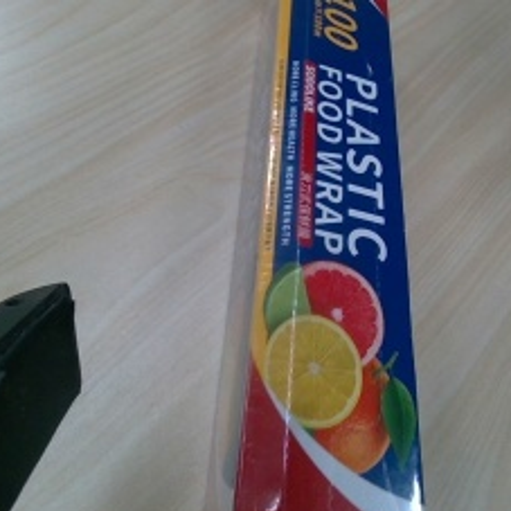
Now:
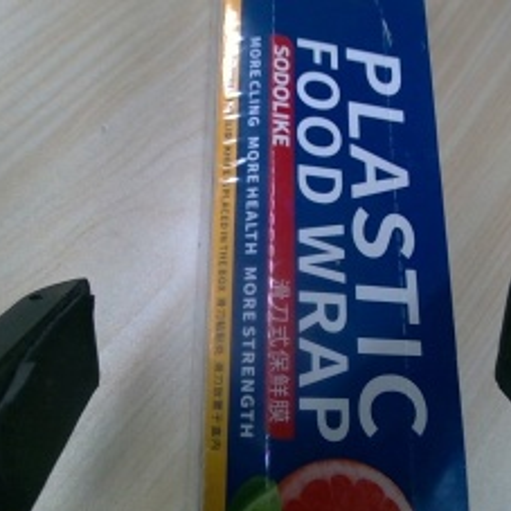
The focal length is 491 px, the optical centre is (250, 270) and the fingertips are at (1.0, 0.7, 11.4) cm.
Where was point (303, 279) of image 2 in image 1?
[319, 175]
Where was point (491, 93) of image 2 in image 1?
[439, 136]
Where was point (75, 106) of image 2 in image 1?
[164, 110]
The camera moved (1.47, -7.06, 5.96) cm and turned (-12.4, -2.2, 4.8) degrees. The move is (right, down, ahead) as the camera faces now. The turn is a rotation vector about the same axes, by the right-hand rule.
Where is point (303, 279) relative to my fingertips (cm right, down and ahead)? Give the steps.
In image 1: (319, 175)
Lens distortion: small
Without the rotation = (319, 175) rotated by (12.4, 2.2, -4.8) degrees = (330, 50)
Shift in y = 50 - 279 = -229 px
Pixels from centre = 50 - 270 = -220 px
Depth = (focal length * move down - pixels from centre * move ahead) / shift = (491 * (-7.06) - (-220) * 5.96) / (-229) = (-3466.46 - (-1311.2)) / (-229) = -2155.26 / (-229) = 9.4 cm
Right of the camera = (x - centre x) * depth / focal length = (303 - 250) * 9.4 / 491 = 1.0 cm
Down from the camera = (y - centre y) * depth / focal length = (279 - 270) * 9.4 / 491 = 0.2 cm
Offset = (right, down, depth) - fingertips = (1.0, 0.2, 9.4) - (1.0, 0.7, 11.4) = (0.0, -0.5, -2.0) cm
Would closing now pinch that exact spot? maybe
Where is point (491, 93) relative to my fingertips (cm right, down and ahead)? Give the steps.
In image 1: (439, 136)
Lens distortion: small
Without the rotation = (439, 136) rotated by (12.4, 2.2, -4.8) degrees = (462, -9)
Shift in y = -9 - 93 = -102 px
Pixels from centre = -9 - 270 = -279 px
Depth = (focal length * move down - pixels from centre * move ahead) / shift = (491 * (-7.06) - (-279) * 5.96) / (-102) = (-3466.46 - (-1662.84)) / (-102) = -1803.62 / (-102) = 17.7 cm
Right of the camera ≈ 8.8 cm
Down from the camera ≈ -6.5 cm
Offset = (right, down, depth) - fingertips = (8.8, -6.5, 17.7) - (1.0, 0.7, 11.4) = (7.8, -7.2, 6.3) cm
Would closing now pinch that exact spot? no
